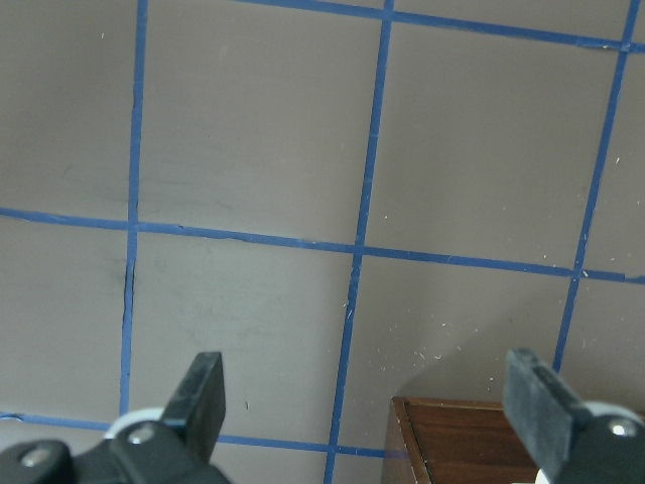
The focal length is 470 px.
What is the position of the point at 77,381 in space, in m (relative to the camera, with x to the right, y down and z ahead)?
(-0.282, 0.157, 0.523)

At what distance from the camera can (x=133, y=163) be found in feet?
1.584

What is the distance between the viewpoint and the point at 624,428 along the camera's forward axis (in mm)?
95

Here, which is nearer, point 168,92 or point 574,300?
point 168,92

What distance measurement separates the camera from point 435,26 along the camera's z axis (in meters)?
0.465

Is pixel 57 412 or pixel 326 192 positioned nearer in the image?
pixel 326 192

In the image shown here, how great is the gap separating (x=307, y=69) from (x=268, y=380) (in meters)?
0.335

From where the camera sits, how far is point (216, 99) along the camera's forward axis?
47.3 cm

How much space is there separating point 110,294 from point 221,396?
41.8cm

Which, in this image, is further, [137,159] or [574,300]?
[574,300]

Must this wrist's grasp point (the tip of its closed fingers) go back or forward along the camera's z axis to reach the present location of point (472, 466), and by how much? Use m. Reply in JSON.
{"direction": "forward", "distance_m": 0.255}

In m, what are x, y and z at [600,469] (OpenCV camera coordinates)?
(0.046, 0.039, 0.080)

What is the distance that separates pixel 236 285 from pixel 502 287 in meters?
0.288

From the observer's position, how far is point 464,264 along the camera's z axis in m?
0.507

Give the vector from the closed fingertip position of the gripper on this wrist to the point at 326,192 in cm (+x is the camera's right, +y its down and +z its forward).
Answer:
(-1.6, -8.9, 33.2)

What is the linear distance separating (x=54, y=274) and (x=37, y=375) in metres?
0.119

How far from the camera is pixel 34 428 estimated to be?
0.532 meters

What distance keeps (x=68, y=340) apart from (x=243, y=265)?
21.1cm

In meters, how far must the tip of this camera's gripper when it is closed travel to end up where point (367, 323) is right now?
0.363

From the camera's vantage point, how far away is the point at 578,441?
0.096 metres

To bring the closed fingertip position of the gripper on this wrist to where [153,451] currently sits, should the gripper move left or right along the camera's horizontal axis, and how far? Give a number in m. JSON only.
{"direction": "left", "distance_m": 0.046}

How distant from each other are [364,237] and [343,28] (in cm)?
21.0

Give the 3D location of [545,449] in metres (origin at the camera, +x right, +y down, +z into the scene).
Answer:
(0.052, 0.051, 0.114)

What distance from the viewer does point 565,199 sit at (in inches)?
19.56

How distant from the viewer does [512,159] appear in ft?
1.604
